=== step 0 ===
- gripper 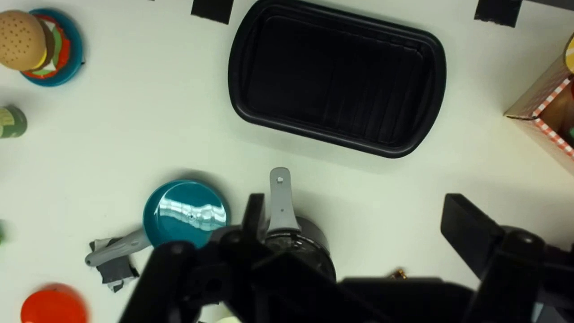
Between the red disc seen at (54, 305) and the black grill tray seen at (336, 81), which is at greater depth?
Of the red disc seen at (54, 305) and the black grill tray seen at (336, 81), the one sitting further away is the red disc.
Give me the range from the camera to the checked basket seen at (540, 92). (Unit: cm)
As far as I can tell, the checked basket seen at (540, 92) is 34.4 cm from the camera.
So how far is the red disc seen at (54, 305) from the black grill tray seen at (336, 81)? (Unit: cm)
The distance of the red disc seen at (54, 305) from the black grill tray seen at (336, 81) is about 51.0 cm.
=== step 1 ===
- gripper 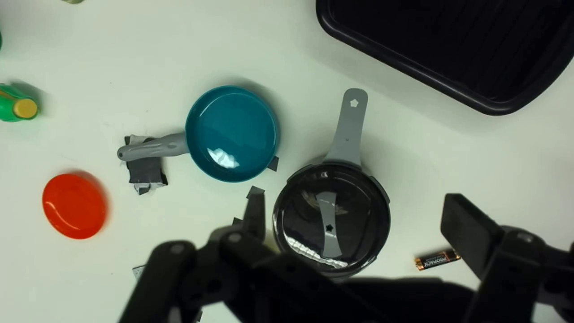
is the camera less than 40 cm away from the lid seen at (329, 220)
Yes
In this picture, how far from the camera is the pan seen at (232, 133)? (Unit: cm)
The distance between the lens and the pan seen at (232, 133) is 40.8 cm.
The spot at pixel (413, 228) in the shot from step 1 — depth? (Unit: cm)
Relative to the camera, the spot at pixel (413, 228) in the shot from step 1 sits at a depth of 39.2 cm.
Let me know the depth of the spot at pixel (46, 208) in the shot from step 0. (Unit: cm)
From the lens, the spot at pixel (46, 208) in the shot from step 0 is about 46.5 cm away.
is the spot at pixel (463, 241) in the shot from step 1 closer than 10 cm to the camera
No
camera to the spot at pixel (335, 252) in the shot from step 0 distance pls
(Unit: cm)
As far as I can tell, the spot at pixel (335, 252) in the shot from step 0 is 44.9 cm from the camera.
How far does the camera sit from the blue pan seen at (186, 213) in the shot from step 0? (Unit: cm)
The estimated depth of the blue pan seen at (186, 213) in the shot from step 0 from the camera is 45.1 cm.
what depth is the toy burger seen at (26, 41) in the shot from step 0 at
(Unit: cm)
The photo places the toy burger seen at (26, 41) in the shot from step 0 at a depth of 37.7 cm.
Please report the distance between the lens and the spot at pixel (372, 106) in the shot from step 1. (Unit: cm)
The photo places the spot at pixel (372, 106) in the shot from step 1 at a depth of 37.6 cm.
